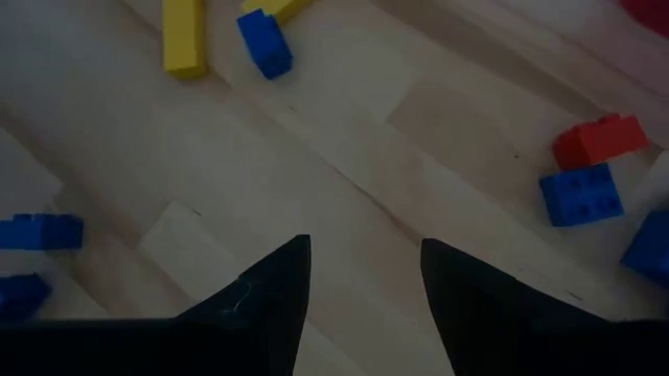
Along the image's vertical axis, the red block @ <598, 138> is displaced from the yellow bar @ <185, 37> in this direction: down.
For the red block @ <598, 138> to get to the yellow bar @ <185, 37>, it must be dragged across the image to the left.
Vertical direction in the photo, the red block @ <598, 138> to the blue block @ <263, 43>: up.
